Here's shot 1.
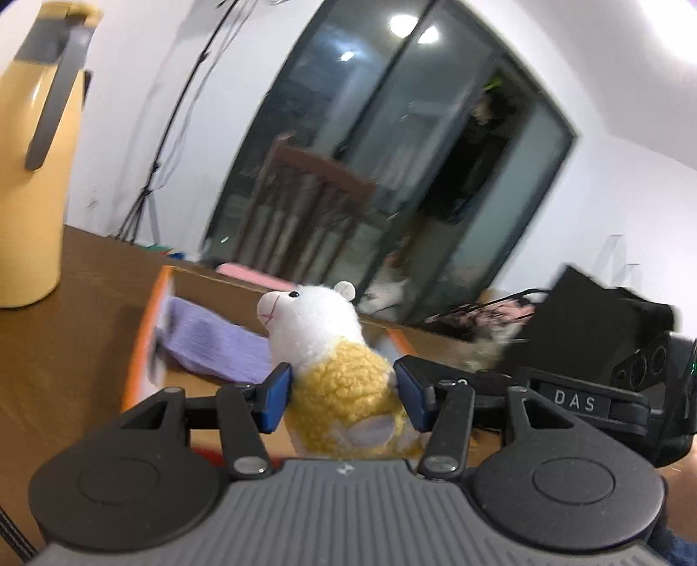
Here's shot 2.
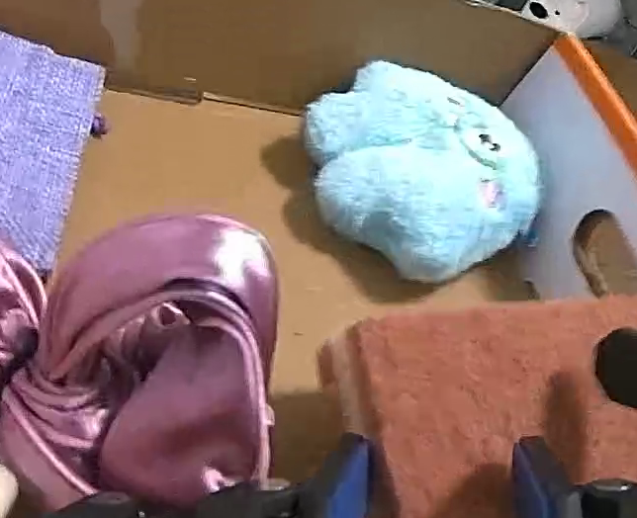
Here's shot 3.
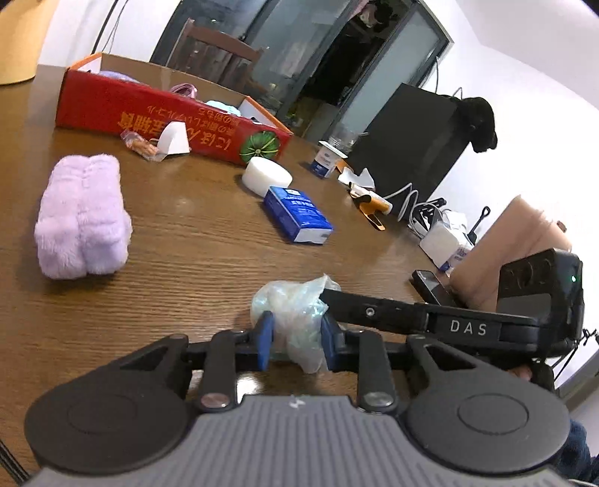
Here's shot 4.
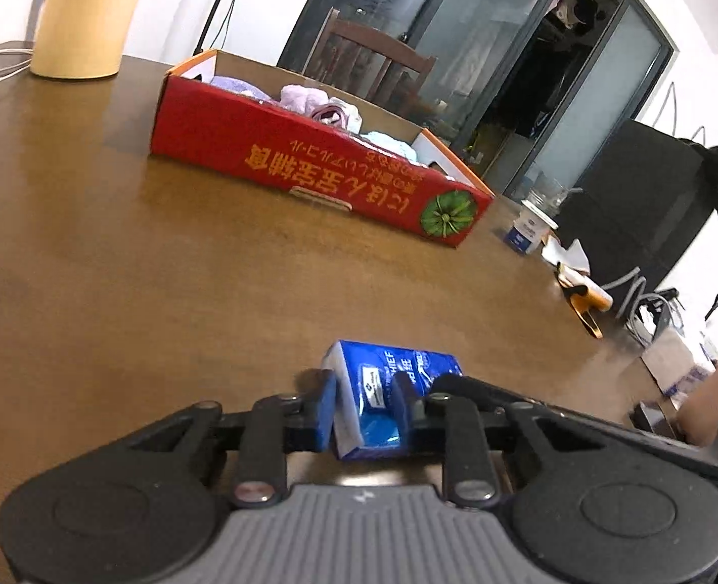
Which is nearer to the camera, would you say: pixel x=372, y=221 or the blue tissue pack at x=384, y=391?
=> When pixel x=372, y=221 and the blue tissue pack at x=384, y=391 are compared by distance to the camera, the closer is the blue tissue pack at x=384, y=391.
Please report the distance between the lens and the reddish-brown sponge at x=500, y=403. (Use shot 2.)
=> The reddish-brown sponge at x=500, y=403 appears at a camera distance of 15.7 cm.
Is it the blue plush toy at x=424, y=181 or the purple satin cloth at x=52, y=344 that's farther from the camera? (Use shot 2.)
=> From the camera's viewpoint, the farther of the blue plush toy at x=424, y=181 and the purple satin cloth at x=52, y=344 is the blue plush toy.
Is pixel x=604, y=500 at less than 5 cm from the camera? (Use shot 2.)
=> no
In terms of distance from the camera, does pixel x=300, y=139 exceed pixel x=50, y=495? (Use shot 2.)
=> yes
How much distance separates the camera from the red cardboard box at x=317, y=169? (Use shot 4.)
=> The camera sees the red cardboard box at x=317, y=169 at a depth of 30.9 cm.
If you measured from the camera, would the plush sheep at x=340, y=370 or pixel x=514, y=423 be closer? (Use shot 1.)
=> Of the plush sheep at x=340, y=370 and pixel x=514, y=423, the shallower in depth is pixel x=514, y=423.
